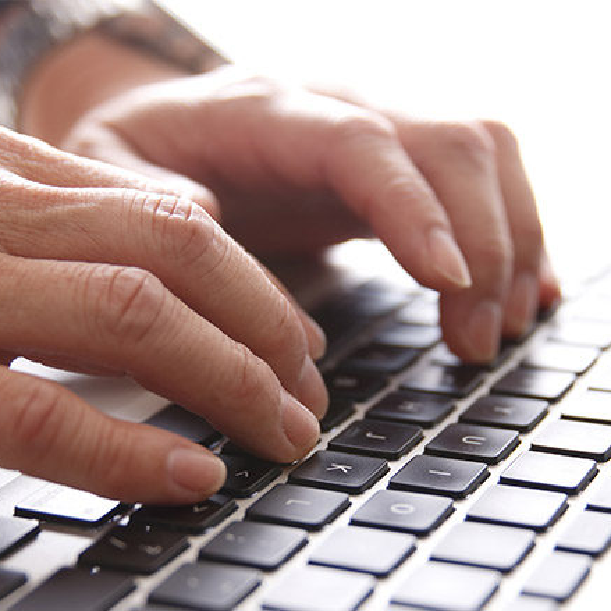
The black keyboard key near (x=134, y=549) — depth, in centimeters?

26.8 cm

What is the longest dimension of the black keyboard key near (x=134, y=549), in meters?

0.018 m

